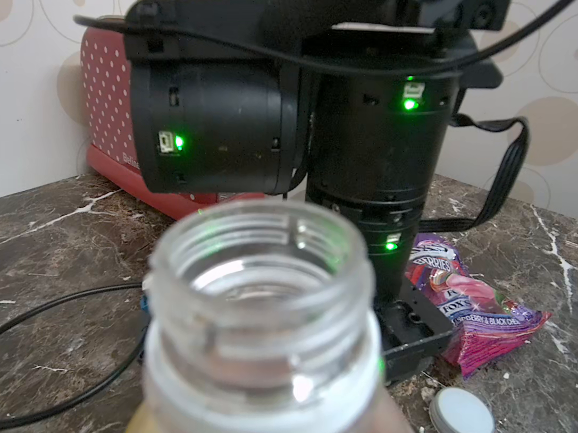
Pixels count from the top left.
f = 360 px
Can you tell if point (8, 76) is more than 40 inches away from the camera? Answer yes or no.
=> no
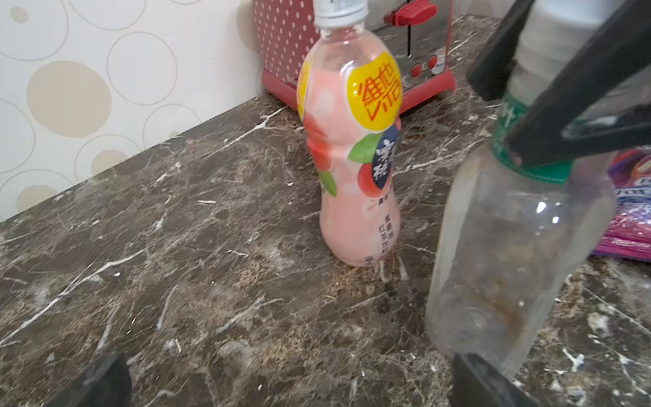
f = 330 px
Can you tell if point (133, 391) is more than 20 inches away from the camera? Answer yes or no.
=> no
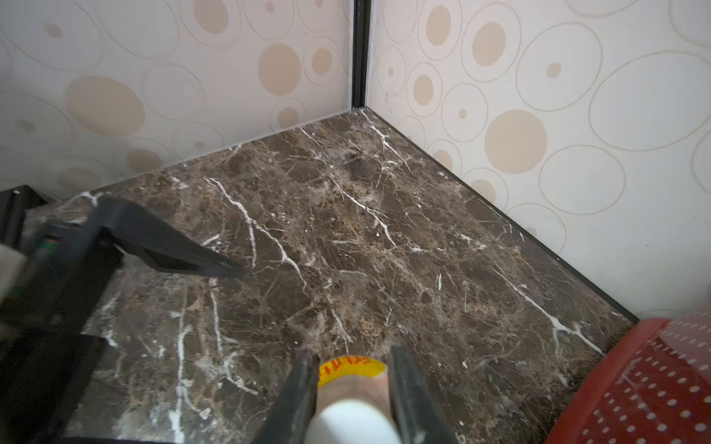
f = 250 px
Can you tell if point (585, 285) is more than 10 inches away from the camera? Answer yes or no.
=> yes
